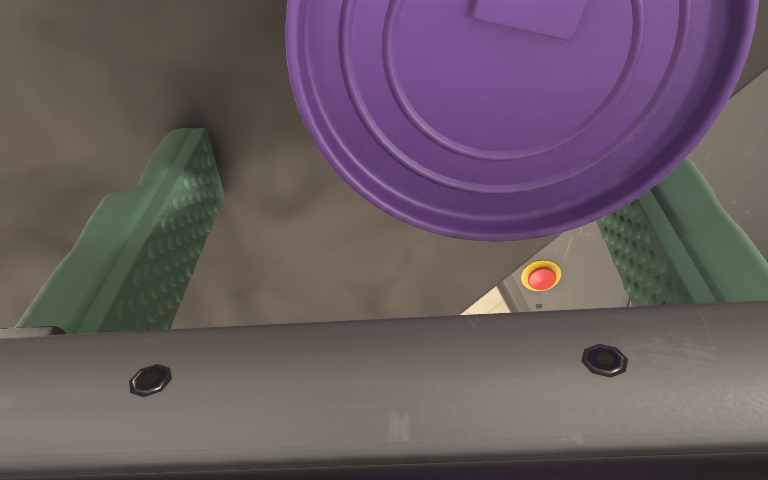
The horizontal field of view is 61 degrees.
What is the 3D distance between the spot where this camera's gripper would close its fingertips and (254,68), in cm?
3.8

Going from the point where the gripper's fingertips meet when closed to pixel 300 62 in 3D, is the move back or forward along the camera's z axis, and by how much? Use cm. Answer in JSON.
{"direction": "back", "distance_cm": 7.4}

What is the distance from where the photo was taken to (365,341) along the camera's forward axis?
3.00 inches

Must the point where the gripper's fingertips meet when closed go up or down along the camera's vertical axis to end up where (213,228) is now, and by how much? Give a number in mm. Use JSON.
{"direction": "down", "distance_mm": 19}

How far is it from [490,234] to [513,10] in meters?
0.035

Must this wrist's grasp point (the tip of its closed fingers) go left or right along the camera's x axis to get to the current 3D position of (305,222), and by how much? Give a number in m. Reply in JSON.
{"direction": "left", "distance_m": 0.024}

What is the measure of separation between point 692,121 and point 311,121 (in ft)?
0.180

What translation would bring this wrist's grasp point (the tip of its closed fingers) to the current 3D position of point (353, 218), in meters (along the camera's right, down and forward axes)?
(-0.011, 0.016, 0.013)

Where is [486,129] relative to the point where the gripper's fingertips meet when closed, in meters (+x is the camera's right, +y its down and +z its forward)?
(0.013, 0.006, -0.065)

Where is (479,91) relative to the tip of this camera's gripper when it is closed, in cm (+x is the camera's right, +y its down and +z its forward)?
(1.1, 0.1, -6.8)

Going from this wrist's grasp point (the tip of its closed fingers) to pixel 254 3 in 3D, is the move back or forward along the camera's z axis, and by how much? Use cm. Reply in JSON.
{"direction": "back", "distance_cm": 2.0}

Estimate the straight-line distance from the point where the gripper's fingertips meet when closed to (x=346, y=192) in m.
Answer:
0.018

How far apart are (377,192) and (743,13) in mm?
55

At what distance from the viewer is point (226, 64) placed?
150mm

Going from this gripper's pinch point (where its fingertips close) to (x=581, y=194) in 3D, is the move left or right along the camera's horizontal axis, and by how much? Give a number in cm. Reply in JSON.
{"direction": "right", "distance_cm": 2.9}

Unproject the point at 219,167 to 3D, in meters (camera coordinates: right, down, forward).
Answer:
(-0.042, -0.018, 0.166)

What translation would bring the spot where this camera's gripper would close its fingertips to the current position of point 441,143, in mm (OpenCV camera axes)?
(6, 8, -64)

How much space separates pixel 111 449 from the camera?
0.067 meters

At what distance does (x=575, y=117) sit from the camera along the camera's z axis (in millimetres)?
96

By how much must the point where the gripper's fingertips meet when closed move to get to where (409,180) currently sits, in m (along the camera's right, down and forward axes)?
(0.002, 0.013, -0.059)
